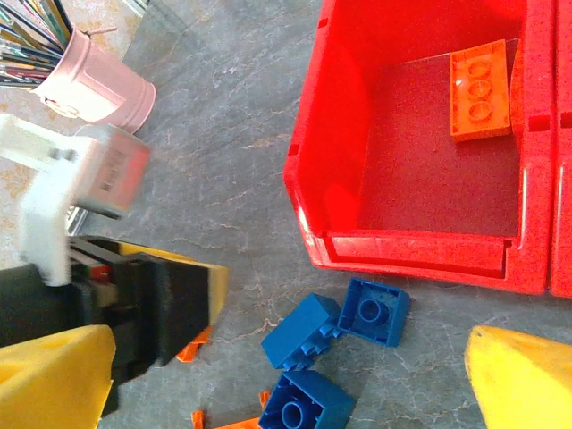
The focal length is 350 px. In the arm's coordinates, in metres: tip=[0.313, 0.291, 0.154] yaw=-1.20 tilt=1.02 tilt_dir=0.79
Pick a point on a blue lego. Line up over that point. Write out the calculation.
Blue lego: pixel (374, 312)
Spot straight below the gripper: (423, 360)
Gap right in the image: about -0.021 m
Gap up in the image: about 0.026 m
Image right, in the arm's axes = (cos(yaw), sin(yaw)) = (cos(-1.20), sin(-1.20)) = (0.362, -0.932)
Image up, in the arm's axes = (-sin(yaw), cos(yaw)) = (0.932, 0.362)
Move = gap right * image right + gap up * image up = -0.021 * (0.362, -0.932) + 0.026 * (0.932, 0.362) = (0.017, 0.029) m
New position = tip + move = (0.313, 0.291) + (0.017, 0.029) = (0.330, 0.320) m
Distance to move = sqrt(0.017^2 + 0.029^2) = 0.034 m
Lined up before moving (within 0.02 m)? 0.034 >= 0.02, so no
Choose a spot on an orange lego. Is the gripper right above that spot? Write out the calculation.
Orange lego: pixel (479, 80)
Spot straight below the gripper: (423, 360)
Gap right in the image: about 0.065 m
Gap up in the image: about 0.161 m
Image right, in the arm's axes = (cos(yaw), sin(yaw)) = (cos(-1.20), sin(-1.20)) = (0.362, -0.932)
Image up, in the arm's axes = (-sin(yaw), cos(yaw)) = (0.932, 0.362)
Move = gap right * image right + gap up * image up = 0.065 * (0.362, -0.932) + 0.161 * (0.932, 0.362) = (0.174, -0.002) m
New position = tip + move = (0.313, 0.291) + (0.174, -0.002) = (0.487, 0.289) m
Distance to move = sqrt(0.174^2 + (-0.002)^2) = 0.174 m
Lined up (within 0.02 m)? 0.174 >= 0.02, so no
